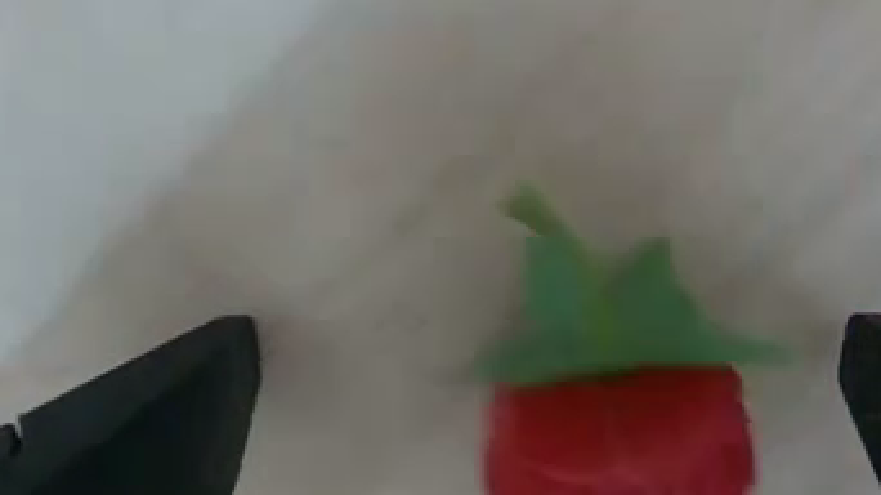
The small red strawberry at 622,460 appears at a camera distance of nine centimetres.
